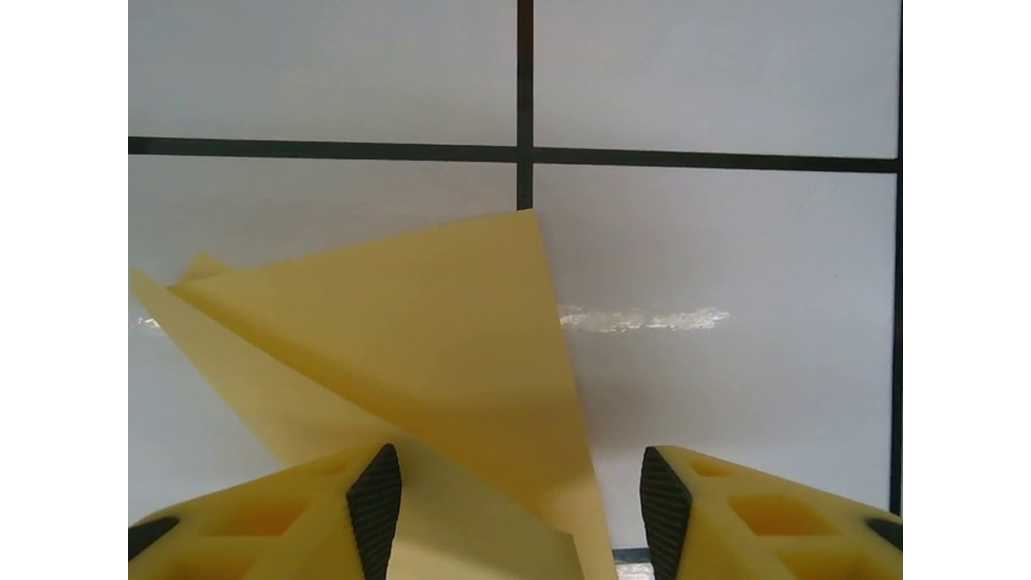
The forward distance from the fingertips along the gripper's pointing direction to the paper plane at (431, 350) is 27 mm.
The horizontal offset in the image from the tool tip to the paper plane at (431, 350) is 21 mm left.
